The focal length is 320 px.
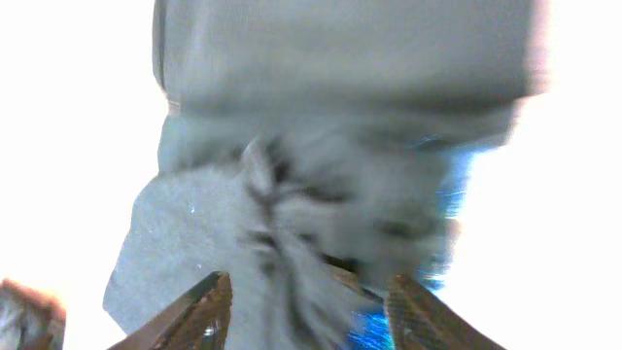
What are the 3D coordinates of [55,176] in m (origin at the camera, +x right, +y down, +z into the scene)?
(-0.334, 0.004, 0.414)

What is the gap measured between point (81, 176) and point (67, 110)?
0.085 m

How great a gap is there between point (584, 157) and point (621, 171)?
0.016 metres

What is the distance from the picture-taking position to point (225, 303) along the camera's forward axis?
9.3cm

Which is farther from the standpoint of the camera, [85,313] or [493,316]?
[85,313]

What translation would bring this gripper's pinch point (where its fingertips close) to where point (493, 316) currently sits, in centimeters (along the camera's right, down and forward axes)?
(10.3, 4.4, 7.8)

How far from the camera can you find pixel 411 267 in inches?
7.06

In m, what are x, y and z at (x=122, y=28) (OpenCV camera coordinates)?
(-0.213, -0.167, 0.360)

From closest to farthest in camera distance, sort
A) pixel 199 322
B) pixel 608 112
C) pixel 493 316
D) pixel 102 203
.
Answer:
pixel 199 322
pixel 608 112
pixel 493 316
pixel 102 203

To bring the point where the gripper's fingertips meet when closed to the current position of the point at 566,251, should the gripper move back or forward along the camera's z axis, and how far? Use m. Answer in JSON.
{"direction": "forward", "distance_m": 0.066}

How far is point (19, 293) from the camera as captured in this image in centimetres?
45.1

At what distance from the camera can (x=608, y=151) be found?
0.492 ft

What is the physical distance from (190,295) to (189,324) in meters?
0.011

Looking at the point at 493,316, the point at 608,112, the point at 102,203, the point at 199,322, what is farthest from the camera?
the point at 102,203

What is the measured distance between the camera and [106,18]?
0.365 metres

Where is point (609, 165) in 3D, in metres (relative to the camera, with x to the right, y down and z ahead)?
(0.145, -0.004, 0.151)

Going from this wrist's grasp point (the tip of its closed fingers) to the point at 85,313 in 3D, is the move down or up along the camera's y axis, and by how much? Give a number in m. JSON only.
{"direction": "down", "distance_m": 0.154}

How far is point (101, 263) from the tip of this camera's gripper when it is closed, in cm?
41.6

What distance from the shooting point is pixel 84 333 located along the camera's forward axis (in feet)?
1.389

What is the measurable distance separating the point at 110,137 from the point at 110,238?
0.127m

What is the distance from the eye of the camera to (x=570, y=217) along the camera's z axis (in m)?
0.158

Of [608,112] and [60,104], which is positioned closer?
[608,112]

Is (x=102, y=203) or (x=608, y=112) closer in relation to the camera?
(x=608, y=112)

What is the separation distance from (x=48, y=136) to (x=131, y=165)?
0.463 feet

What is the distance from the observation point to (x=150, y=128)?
14.25 inches

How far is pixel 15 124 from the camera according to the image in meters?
0.427

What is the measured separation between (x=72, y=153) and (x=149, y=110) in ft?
0.446
